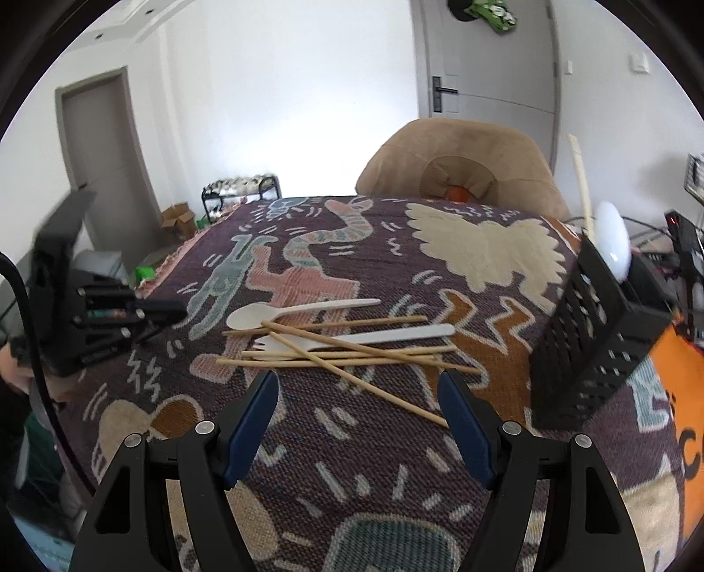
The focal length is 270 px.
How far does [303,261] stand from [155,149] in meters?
2.660

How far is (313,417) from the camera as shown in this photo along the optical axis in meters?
0.183

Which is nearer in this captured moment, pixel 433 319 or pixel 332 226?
pixel 433 319

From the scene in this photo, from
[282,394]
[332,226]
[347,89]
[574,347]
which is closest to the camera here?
[574,347]

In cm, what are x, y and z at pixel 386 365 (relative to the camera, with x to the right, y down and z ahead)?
(2.4, 5.0, 21.3)

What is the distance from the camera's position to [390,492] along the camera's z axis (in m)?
0.137

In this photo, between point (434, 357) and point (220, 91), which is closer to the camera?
point (434, 357)

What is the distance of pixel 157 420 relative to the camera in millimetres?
175

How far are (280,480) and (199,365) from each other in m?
0.138

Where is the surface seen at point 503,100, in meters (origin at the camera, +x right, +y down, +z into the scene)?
(0.837, -1.151, 1.051)

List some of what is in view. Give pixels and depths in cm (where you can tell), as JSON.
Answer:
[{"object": "black slotted holder", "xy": [593, 343]}, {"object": "white spoon bowl", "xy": [614, 246]}, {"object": "tan chair", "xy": [462, 154], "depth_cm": 57.8}]

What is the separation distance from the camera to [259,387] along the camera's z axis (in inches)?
3.66

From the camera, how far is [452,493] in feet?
0.428

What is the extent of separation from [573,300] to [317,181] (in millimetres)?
1869

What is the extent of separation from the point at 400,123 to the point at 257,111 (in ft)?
3.243

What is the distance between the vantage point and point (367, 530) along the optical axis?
0.118 metres

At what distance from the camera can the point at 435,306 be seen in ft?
0.850

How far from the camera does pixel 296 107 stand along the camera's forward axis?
139.2 cm
